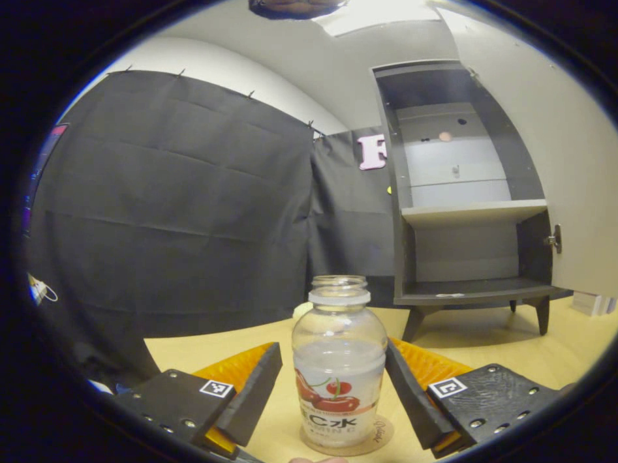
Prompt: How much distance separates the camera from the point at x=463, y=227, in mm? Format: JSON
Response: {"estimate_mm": 539}

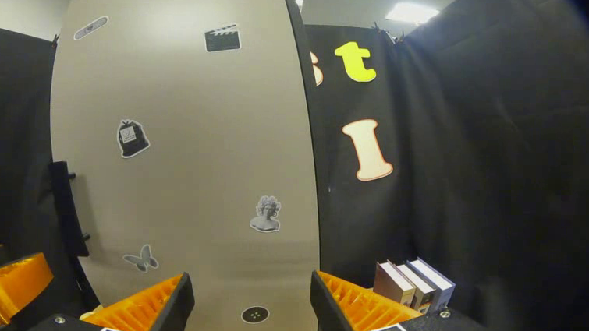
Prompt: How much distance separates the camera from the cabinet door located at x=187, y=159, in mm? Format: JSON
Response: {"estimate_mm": 287}

